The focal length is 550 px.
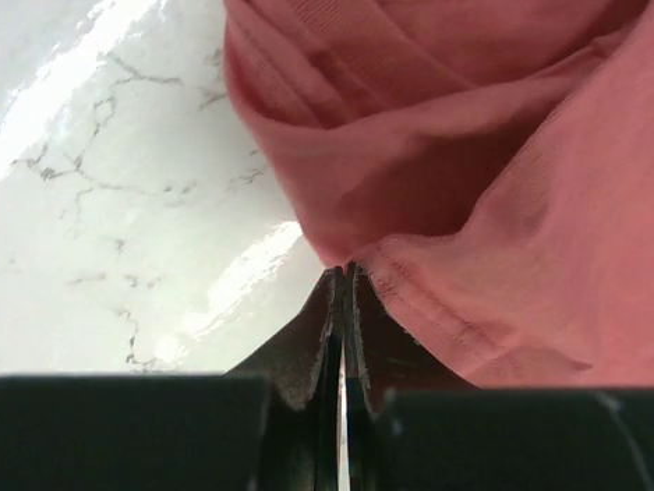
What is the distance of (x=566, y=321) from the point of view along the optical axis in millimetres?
180

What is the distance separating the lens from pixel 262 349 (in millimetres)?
94

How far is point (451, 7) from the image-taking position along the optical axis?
146 millimetres

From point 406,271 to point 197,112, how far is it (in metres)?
0.074

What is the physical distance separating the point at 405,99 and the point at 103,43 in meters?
0.082

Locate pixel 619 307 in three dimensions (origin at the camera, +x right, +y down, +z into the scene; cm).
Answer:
(10.9, 2.3, 19.9)

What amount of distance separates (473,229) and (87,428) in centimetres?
12.7

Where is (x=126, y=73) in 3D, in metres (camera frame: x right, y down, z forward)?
(-0.053, -0.045, 0.143)

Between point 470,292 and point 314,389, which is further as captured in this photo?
point 470,292

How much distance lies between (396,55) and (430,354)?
91 millimetres

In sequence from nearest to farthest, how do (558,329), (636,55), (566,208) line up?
(636,55), (566,208), (558,329)

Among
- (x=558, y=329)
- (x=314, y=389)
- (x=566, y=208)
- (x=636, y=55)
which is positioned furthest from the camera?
(x=558, y=329)

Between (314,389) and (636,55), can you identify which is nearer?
(314,389)

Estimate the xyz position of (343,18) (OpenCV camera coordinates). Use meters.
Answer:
(0.004, -0.058, 0.138)

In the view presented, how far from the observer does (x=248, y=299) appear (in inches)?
7.12

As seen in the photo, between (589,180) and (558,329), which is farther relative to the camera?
(558,329)

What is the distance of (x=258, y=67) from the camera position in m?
0.133

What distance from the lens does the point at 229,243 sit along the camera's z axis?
171 millimetres

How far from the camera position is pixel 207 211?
16.5cm

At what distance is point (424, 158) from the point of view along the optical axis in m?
0.149

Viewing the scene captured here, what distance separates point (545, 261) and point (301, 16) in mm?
100

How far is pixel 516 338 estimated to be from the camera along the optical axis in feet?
0.587

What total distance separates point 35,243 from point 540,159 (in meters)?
0.145
